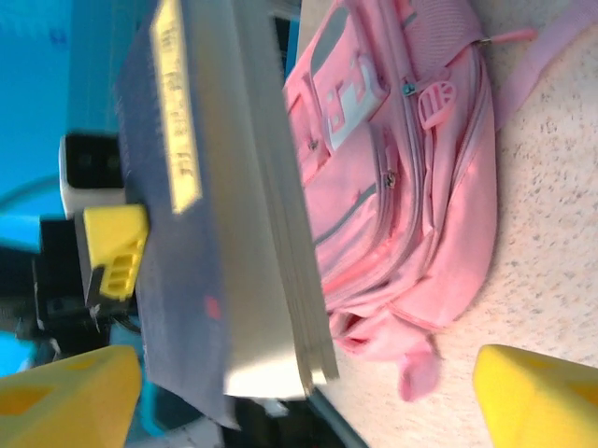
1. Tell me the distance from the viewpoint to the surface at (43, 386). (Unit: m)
0.071 metres
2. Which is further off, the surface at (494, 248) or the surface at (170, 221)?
the surface at (494, 248)
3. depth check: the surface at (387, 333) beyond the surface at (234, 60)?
yes
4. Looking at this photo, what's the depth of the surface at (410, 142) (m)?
0.324 metres
